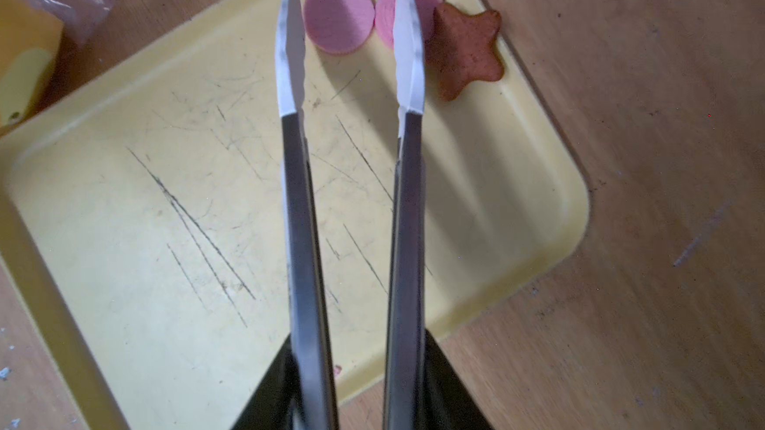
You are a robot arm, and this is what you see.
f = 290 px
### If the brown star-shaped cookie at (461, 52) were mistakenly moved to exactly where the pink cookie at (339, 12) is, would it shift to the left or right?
Left.

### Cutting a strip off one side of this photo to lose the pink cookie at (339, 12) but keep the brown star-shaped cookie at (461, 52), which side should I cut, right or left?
Left.

